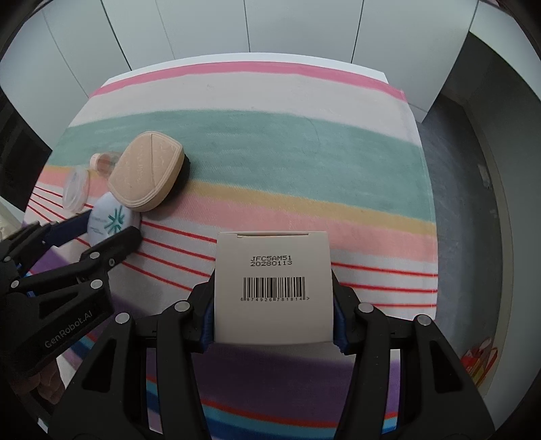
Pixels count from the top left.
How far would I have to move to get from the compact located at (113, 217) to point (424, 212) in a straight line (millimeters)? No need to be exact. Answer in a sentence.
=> As the crow flies, the compact located at (113, 217) to point (424, 212) is 255 millimetres.
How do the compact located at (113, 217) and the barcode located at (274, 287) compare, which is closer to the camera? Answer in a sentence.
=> Between the compact located at (113, 217) and the barcode located at (274, 287), the one more in the foreground is the barcode.
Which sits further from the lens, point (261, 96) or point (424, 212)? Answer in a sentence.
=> Of point (424, 212) and point (261, 96), the more distant from the viewpoint is point (261, 96).
